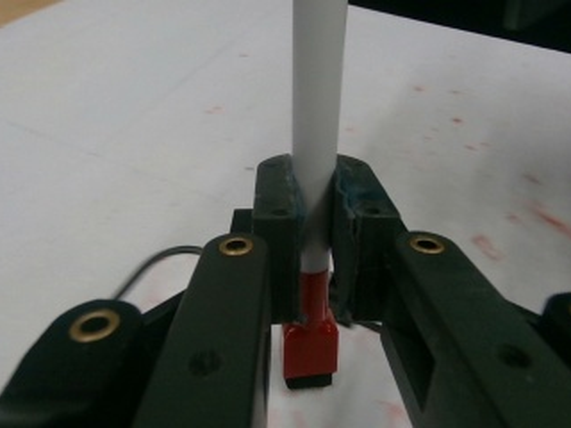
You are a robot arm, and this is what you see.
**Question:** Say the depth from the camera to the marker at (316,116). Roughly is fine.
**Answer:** 7 cm

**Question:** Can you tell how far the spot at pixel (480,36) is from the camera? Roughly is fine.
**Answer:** 35 cm

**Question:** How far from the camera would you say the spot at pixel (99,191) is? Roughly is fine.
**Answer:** 18 cm

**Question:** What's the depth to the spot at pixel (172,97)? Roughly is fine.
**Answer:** 24 cm

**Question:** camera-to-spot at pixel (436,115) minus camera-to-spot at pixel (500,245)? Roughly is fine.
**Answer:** 7 cm

